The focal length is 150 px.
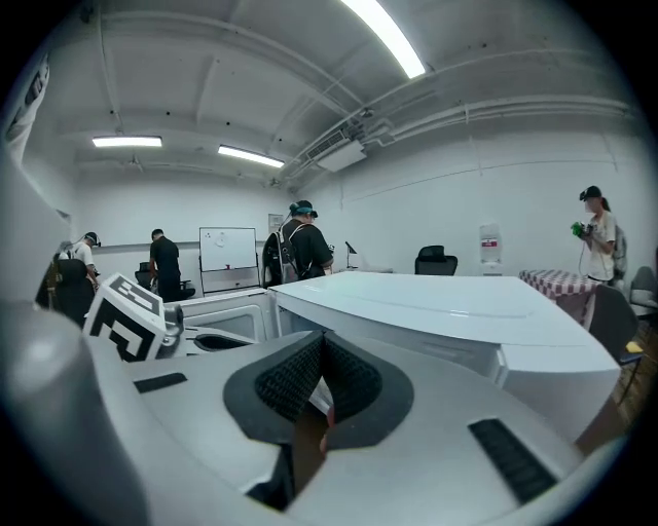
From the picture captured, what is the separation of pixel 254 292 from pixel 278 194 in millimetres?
4422

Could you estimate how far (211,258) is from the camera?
2.722 m

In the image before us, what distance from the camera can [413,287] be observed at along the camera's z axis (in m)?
0.239

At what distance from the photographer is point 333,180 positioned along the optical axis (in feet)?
11.031

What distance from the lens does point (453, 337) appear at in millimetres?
91

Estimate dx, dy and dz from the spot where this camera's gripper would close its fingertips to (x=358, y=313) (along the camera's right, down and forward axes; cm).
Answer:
(4.0, 0.7, 5.3)

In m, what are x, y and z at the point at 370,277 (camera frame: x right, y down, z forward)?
(0.101, 0.047, 0.355)

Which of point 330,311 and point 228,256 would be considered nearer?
point 330,311

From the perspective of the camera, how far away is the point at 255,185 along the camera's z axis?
11.978 feet

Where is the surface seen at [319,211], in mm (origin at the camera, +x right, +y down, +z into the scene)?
(-208, -1168, 3755)

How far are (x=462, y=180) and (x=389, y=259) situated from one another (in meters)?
1.660

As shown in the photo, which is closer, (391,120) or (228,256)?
(391,120)

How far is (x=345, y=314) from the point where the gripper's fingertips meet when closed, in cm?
6.8

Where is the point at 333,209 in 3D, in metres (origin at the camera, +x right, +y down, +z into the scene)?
(0.135, -1.108, 3.408)

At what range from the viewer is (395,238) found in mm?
2457

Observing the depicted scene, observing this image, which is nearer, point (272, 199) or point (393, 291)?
point (393, 291)

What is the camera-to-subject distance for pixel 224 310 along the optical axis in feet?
0.776

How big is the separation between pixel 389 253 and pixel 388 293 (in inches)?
99.42

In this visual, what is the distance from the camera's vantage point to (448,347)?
0.093 meters

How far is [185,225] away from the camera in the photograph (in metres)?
2.605

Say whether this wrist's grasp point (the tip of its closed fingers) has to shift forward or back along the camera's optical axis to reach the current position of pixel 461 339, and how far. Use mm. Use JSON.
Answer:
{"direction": "back", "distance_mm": 20}

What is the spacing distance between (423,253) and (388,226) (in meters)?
1.107

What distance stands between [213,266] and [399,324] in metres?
3.553

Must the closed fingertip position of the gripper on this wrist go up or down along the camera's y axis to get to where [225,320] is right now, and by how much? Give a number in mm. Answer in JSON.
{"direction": "down", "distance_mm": 58}

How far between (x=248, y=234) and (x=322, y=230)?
1717 mm

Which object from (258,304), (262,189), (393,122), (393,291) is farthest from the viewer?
(262,189)

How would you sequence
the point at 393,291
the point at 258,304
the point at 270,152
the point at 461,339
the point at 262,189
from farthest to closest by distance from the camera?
1. the point at 262,189
2. the point at 270,152
3. the point at 258,304
4. the point at 393,291
5. the point at 461,339
